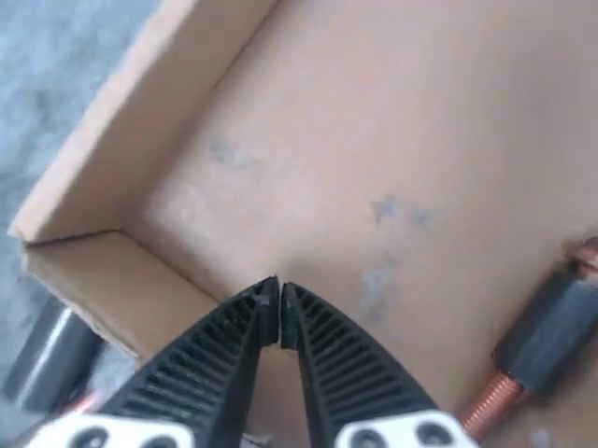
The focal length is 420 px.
Input: Find the depth of the spot at x=218, y=257.
Output: 14.6cm
Input: How far is the spot at x=421, y=133 from me, looking through this camera?
Output: 14.9cm
Input: Where along the depth axis is the spot at x=438, y=118, counting from the camera?
Output: 14.9cm
Input: Of the spot at x=409, y=385 and the spot at x=407, y=357, which lies nearer to the camera?
Output: The spot at x=409, y=385
Input: distance from camera to the spot at x=423, y=342?
Output: 14.9cm
Input: how far away is the spot at x=383, y=56 from the camera in this shot
Output: 14.8cm
